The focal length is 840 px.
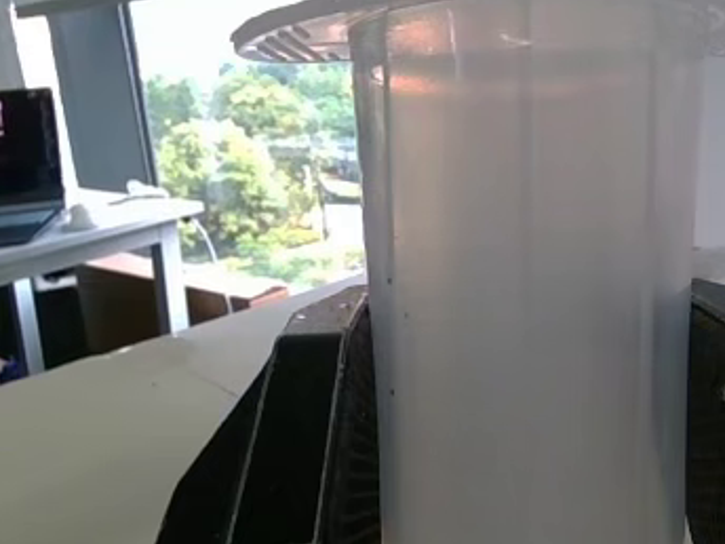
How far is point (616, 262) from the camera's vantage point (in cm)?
7.7

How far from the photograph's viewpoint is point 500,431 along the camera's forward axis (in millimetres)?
80

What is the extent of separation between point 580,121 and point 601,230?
1.0 cm

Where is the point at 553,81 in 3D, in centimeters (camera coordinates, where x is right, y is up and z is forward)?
(1.7, 1.7, 7.5)

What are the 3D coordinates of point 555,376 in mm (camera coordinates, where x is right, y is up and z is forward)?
(18, -10, 78)

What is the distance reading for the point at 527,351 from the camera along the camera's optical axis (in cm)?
7.8

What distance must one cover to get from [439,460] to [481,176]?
2.9 centimetres

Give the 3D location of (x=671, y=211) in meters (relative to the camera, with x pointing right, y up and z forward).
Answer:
(0.030, 0.006, 0.079)

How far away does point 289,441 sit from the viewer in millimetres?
69

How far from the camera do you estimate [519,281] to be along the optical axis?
0.255ft

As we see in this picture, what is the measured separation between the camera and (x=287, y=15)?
0.082 m

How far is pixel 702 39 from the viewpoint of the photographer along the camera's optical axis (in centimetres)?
7.9

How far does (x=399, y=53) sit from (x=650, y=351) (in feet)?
0.122

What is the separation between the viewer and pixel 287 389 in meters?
0.075

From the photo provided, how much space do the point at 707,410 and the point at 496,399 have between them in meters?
0.020

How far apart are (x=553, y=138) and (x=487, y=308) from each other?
0.67 inches

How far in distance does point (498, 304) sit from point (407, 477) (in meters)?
0.021

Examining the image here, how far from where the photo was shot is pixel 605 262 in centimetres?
7.7
